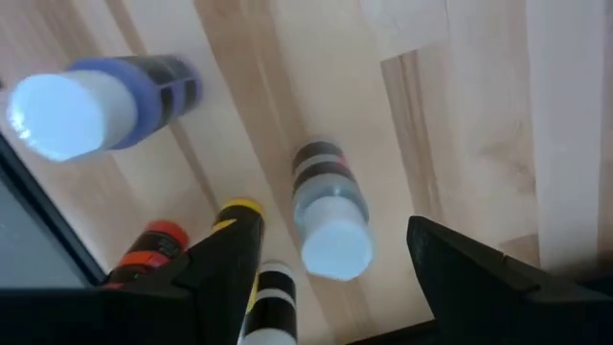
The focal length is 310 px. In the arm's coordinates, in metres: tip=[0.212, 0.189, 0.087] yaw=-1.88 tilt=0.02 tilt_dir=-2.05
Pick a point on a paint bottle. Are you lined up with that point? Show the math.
Paint bottle: at (330, 209)
Going straight down, the gripper lands at: (338, 224)
Offset right in the image ≈ -0.002 m
Offset up in the image ≈ 0.003 m
Image right, in the arm's axes = (cos(yaw), sin(yaw)) = (cos(-1.88), sin(-1.88)) = (-0.304, -0.953)
Image up, in the arm's axes = (-sin(yaw), cos(yaw)) = (0.953, -0.304)
Move = offset right × image right + offset up × image up = -0.002 × (-0.304, -0.953) + 0.003 × (0.953, -0.304) = (0.003, 0.001) m
Goal = tip + move = (0.212, 0.189) + (0.003, 0.001) = (0.215, 0.190) m
Distance to move = √(0.003² + 0.001²) = 0.003 m
Lined up (within 0.02 m)? 0.003 < 0.02, so yes
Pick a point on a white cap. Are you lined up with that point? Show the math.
White cap: at (71, 114)
Going straight down, the gripper lands at: (338, 224)
Offset right in the image ≈ -0.080 m
Offset up in the image ≈ 0.041 m
Image right, in the arm's axes = (cos(yaw), sin(yaw)) = (cos(-1.88), sin(-1.88)) = (-0.304, -0.953)
Image up, in the arm's axes = (-sin(yaw), cos(yaw)) = (0.953, -0.304)
Move = offset right × image right + offset up × image up = -0.080 × (-0.304, -0.953) + 0.041 × (0.953, -0.304) = (0.063, 0.064) m
Goal = tip + move = (0.212, 0.189) + (0.063, 0.064) = (0.275, 0.253) m
Distance to move = √(0.063² + 0.064²) = 0.090 m
Lined up (within 0.02 m)? 0.090 ≥ 0.02, so no
